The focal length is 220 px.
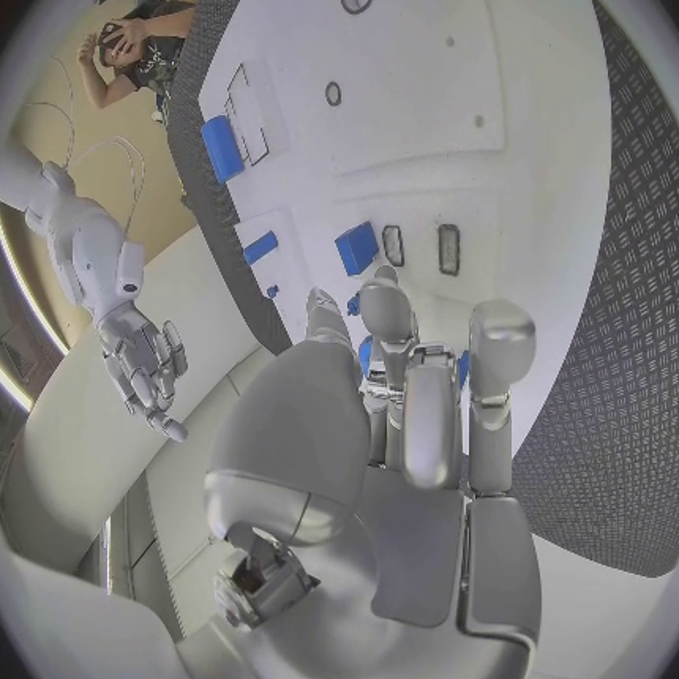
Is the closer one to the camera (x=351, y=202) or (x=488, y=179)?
(x=488, y=179)

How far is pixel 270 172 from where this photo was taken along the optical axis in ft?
0.602

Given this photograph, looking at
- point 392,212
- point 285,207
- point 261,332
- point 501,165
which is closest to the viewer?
point 501,165

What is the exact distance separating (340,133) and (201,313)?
56.83 inches

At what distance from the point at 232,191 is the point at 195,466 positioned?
1.443m

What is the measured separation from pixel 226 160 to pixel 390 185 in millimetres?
194

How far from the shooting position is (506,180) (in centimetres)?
6.8

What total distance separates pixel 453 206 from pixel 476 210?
11 mm

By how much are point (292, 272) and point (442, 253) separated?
176mm

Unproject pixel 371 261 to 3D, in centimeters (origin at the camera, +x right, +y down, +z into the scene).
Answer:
(2.2, -4.2, 14.1)

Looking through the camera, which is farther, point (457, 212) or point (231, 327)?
point (231, 327)

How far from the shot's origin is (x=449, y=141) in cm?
7.4

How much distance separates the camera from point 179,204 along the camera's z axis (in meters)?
1.841

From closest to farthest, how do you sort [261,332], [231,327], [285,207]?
1. [285,207]
2. [261,332]
3. [231,327]

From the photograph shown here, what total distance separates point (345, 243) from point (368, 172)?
0.039 meters

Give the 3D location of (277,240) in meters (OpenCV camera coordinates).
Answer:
(-0.068, -0.086, 0.221)

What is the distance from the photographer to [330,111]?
0.105 meters

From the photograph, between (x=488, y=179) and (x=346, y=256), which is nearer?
(x=488, y=179)

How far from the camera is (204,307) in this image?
4.089 feet

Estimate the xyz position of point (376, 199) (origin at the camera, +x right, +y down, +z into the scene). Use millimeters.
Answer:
(22, -70, 122)

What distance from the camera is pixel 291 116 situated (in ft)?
0.418

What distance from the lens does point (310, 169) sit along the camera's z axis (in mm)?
146

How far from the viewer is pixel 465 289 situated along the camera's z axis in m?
0.111
